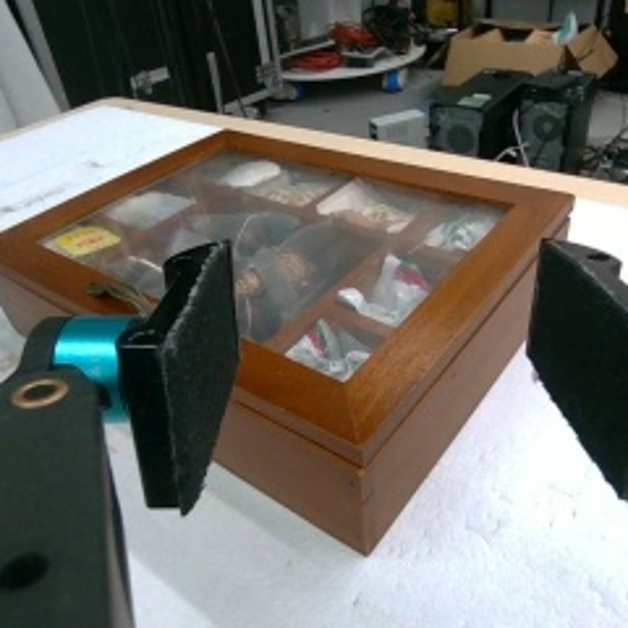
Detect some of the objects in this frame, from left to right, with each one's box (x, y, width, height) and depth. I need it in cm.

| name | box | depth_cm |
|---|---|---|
| yellow packet | [55, 225, 65, 31] | 31.7 |
| black speaker | [429, 71, 102, 89] | 154.5 |
| cardboard box | [442, 21, 176, 65] | 221.7 |
| black speaker | [515, 73, 82, 100] | 158.4 |

